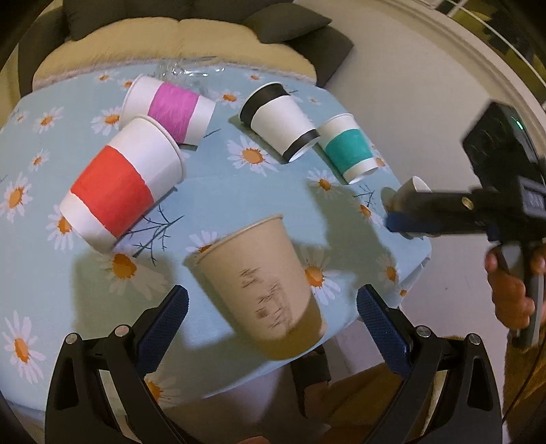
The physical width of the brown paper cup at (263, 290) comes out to six centimetres.
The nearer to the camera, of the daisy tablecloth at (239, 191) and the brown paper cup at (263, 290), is the brown paper cup.
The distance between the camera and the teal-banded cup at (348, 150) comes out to twenty-seven centimetres.
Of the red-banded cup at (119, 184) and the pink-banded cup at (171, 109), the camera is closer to the red-banded cup.
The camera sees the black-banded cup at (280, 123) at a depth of twenty-three centimetres.
